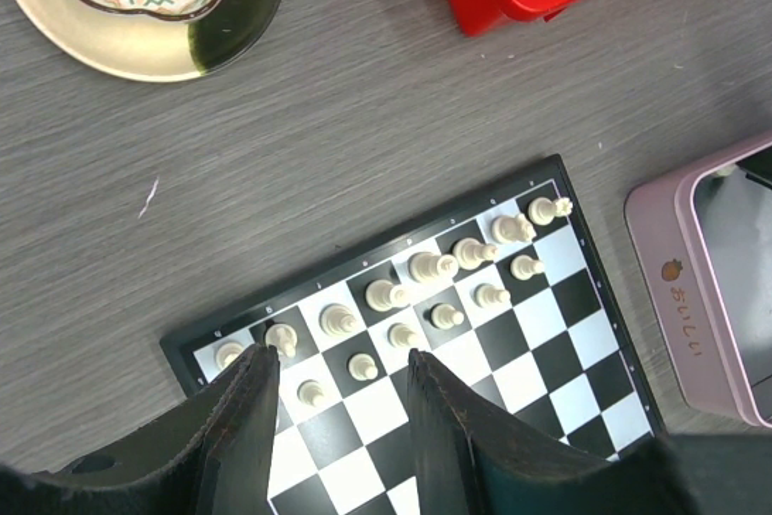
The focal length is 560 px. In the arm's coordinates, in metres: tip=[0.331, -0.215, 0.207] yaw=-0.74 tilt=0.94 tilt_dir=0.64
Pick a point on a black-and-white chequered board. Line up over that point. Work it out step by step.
Black-and-white chequered board: at (547, 355)
Spot straight below the gripper: (266, 339)
Gap right in the image ≈ 0.186 m
Gap up in the image ≈ -0.014 m
Image right, in the arm's axes = (cos(yaw), sin(yaw)) = (cos(-0.74), sin(-0.74)) = (0.738, -0.674)
Image up, in the arm's axes = (-sin(yaw), cos(yaw)) = (0.674, 0.738)
Move = gap right × image right + gap up × image up = 0.186 × (0.738, -0.674) + (-0.014) × (0.674, 0.738) = (0.128, -0.136) m
Goal = tip + move = (0.331, -0.215) + (0.128, -0.136) = (0.459, -0.351) m
Length of the move = √(0.128² + (-0.136)²) = 0.187 m
Lined up before the move (within 0.02 m)? 0.187 ≥ 0.02, so no
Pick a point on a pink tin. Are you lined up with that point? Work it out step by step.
Pink tin: at (762, 313)
Spot straight below the gripper: (266, 339)
Gap right in the image ≈ 0.393 m
Gap up in the image ≈ 0.013 m
Image right, in the arm's axes = (cos(yaw), sin(yaw)) = (cos(-0.74), sin(-0.74)) = (0.738, -0.674)
Image up, in the arm's axes = (-sin(yaw), cos(yaw)) = (0.674, 0.738)
Move = gap right × image right + gap up × image up = 0.393 × (0.738, -0.674) + 0.013 × (0.674, 0.738) = (0.299, -0.255) m
Goal = tip + move = (0.331, -0.215) + (0.299, -0.255) = (0.630, -0.470) m
Length of the move = √(0.299² + (-0.255)²) = 0.393 m
Lined up (within 0.02 m)? 0.393 ≥ 0.02, so no
